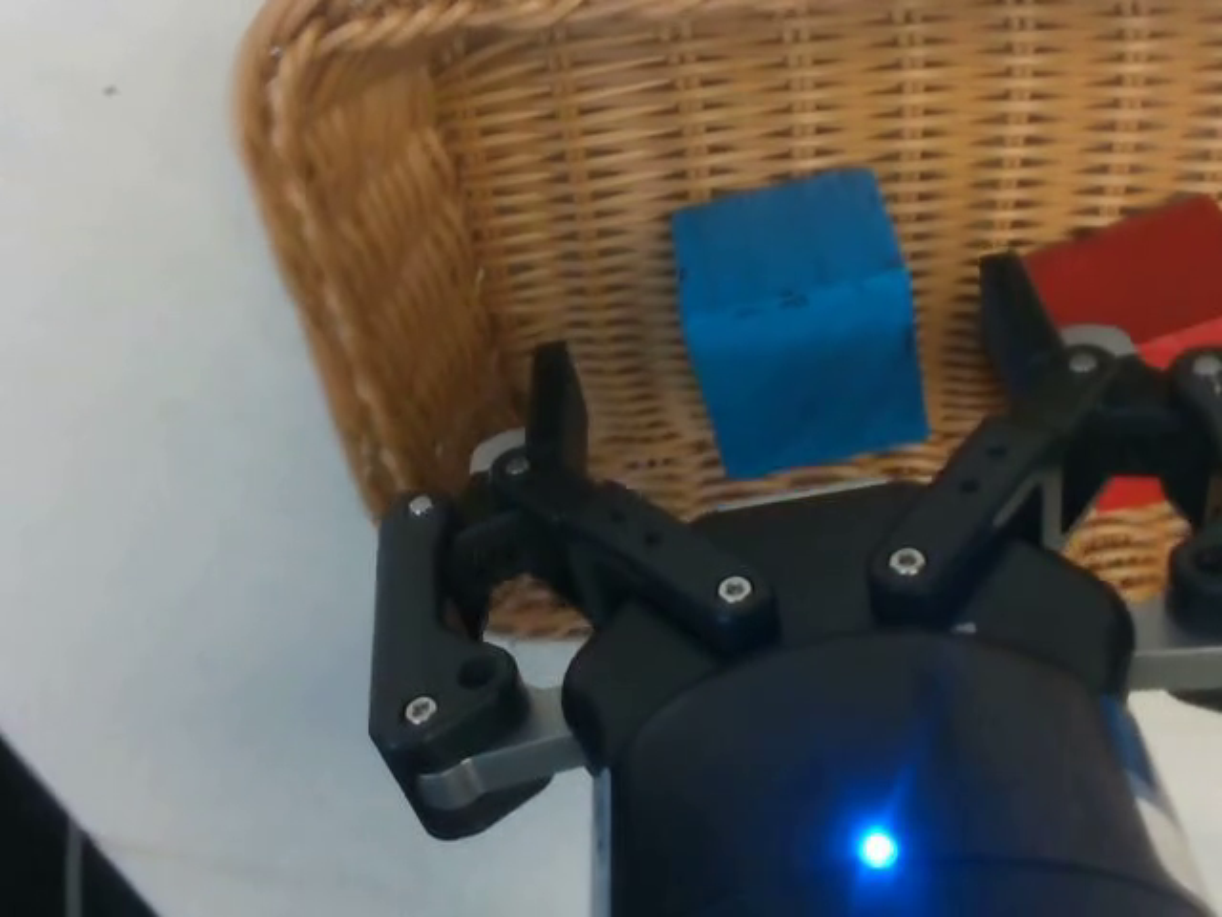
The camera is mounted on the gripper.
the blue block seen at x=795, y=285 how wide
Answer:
4.8 centimeters
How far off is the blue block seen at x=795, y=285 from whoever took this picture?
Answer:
25.1 centimeters
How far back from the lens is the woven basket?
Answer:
28.8 centimeters
